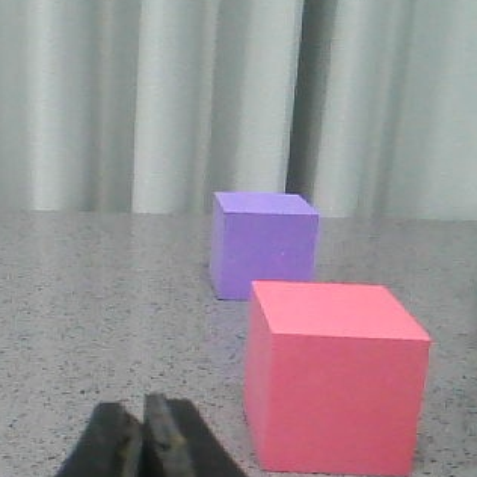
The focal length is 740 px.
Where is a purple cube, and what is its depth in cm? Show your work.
Pixel: (264, 231)
Edge pixels: (211, 244), (315, 249)
Apparent size = √((315 − 211)² + (249 − 244)²) = 104 px
Real size ≈ 6.8 cm
Depth = focal length × real size ÷ apparent size = 740 × 6.8 ÷ 104 = 48.4 cm
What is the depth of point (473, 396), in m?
0.37
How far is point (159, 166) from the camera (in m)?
0.69
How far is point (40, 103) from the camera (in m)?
0.67
